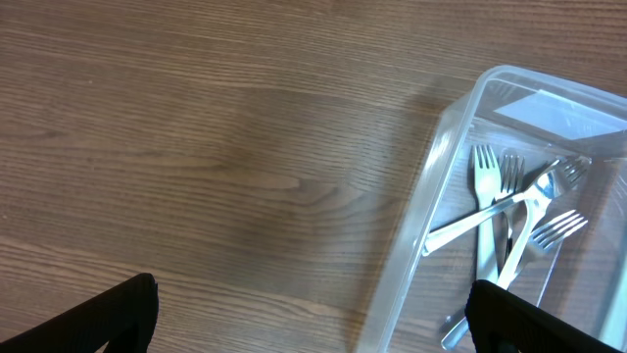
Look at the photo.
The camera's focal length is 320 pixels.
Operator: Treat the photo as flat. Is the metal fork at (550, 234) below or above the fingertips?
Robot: above
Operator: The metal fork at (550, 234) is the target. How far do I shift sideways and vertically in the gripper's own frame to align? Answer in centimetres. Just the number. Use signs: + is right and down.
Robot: [+24.1, +12.3]
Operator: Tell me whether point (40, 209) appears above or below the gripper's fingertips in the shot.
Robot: above
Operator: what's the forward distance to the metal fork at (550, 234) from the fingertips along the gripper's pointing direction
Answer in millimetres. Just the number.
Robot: 195
